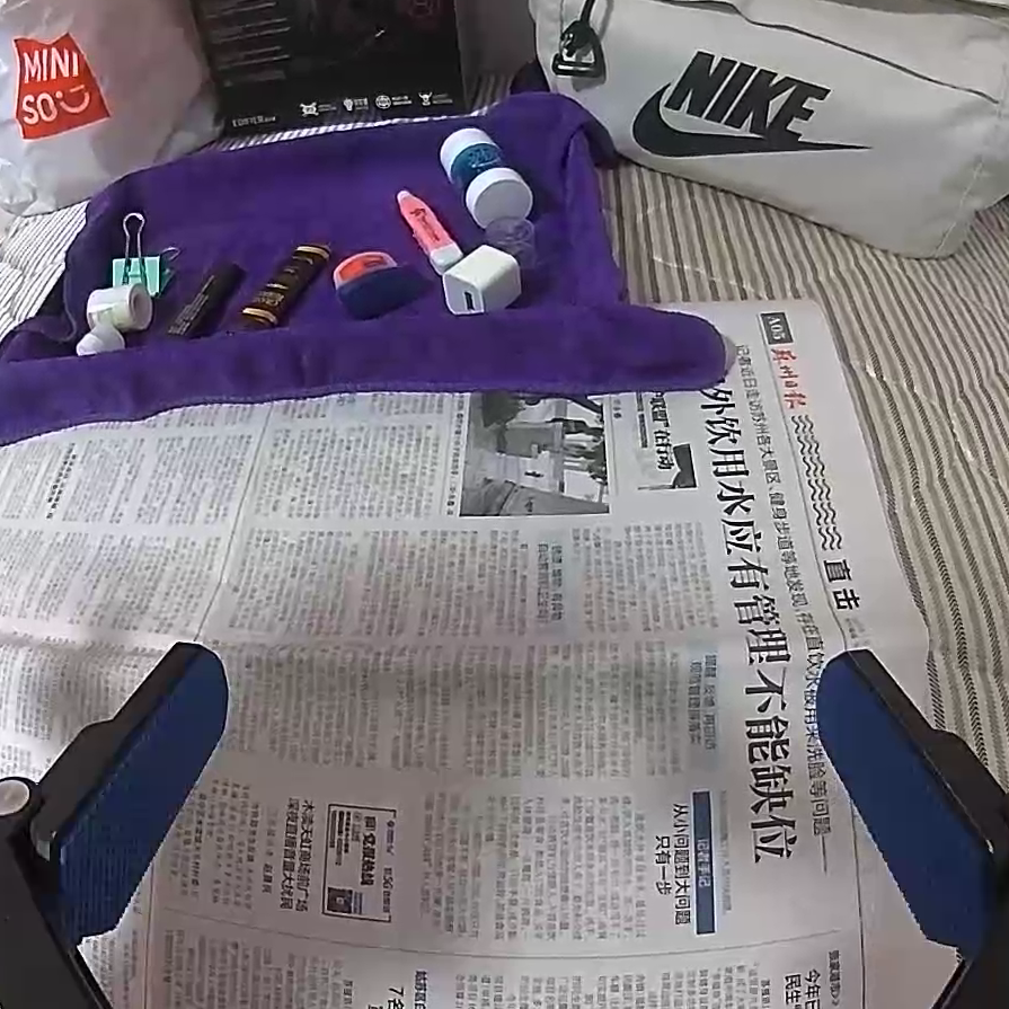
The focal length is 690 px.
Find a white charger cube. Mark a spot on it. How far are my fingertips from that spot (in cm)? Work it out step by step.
Where the fingertips would meet: at (529, 643), depth ≈ 12.9 cm
White charger cube: at (487, 277), depth ≈ 32.3 cm
Forward = object depth - fingertip depth = 32.3 - 12.9 = 19.4 cm
Right of the fingertips ≈ -1.8 cm
Down from the fingertips ≈ -12.0 cm
Total distance = √(forward² + right² + down²) = √(19.4² + (-1.8)² + (-12.0)²) = 22.9 cm
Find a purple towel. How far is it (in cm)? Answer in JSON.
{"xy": [242, 206], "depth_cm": 43.0}
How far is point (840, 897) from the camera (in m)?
0.18
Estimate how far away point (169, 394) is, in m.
0.31
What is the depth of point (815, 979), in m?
0.16
